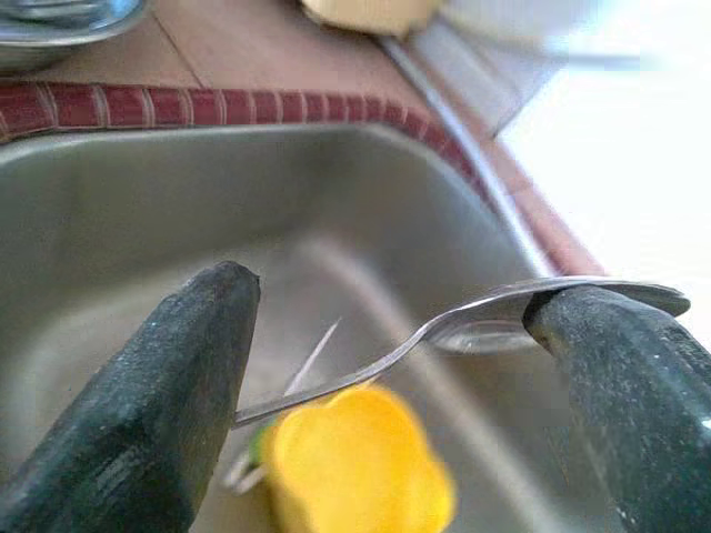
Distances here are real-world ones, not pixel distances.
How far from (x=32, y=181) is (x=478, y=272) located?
0.278m

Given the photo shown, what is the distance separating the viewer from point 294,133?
284mm

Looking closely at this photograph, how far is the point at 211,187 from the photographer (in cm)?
26.9

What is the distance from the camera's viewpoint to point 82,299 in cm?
26.6

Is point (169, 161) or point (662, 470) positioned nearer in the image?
point (662, 470)

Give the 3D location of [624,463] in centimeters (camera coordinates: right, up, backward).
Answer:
(4.3, -3.2, -6.9)

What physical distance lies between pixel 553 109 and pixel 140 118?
0.312 metres

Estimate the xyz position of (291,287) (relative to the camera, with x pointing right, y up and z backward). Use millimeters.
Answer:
(-49, -23, -358)

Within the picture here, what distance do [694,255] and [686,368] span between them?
1.110 ft

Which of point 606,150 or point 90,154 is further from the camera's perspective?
point 606,150

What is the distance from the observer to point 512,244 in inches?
12.40

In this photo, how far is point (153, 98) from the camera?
19.8cm

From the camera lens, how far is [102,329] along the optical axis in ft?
0.914

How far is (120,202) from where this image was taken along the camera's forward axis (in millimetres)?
228

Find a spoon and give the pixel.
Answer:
[467, 322]

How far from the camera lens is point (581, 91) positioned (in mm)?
346

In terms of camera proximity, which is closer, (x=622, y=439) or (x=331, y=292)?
(x=622, y=439)

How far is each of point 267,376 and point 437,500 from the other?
13.4cm
